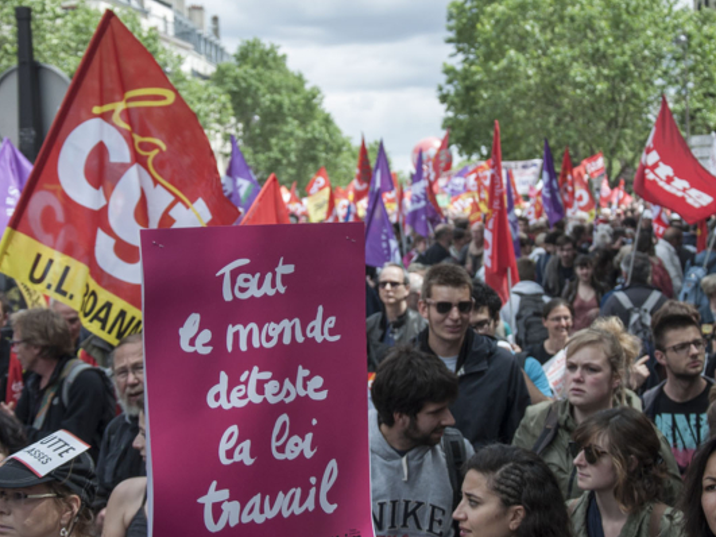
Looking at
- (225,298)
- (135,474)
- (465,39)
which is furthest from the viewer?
(465,39)

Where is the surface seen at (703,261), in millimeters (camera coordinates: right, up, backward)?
(3772, 81, -11991)

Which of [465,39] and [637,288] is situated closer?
[637,288]

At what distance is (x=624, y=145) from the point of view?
141 feet

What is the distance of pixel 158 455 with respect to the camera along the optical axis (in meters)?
2.41

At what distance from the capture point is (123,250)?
491 cm

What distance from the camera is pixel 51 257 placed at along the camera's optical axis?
4.68 m

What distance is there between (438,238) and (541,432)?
837 cm

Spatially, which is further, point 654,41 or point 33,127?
point 654,41

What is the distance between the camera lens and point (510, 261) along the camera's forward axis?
8.50 meters

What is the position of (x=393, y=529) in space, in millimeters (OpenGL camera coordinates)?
(120, -891, -3733)

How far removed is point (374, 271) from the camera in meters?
14.3

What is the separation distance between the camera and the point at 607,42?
3965 cm

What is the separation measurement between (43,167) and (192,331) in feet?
8.28

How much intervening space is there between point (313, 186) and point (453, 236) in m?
7.95

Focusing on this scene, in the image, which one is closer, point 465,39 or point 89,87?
point 89,87

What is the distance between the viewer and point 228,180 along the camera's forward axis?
51.9 ft

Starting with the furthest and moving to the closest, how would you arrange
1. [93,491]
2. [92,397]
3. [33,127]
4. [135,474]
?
[33,127] > [92,397] > [135,474] > [93,491]

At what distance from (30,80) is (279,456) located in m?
4.67

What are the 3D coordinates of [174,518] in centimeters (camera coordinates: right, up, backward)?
(-40, -55, -239)

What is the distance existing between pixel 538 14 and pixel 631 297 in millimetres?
35196

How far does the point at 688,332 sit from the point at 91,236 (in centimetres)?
275

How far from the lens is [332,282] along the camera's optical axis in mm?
2654
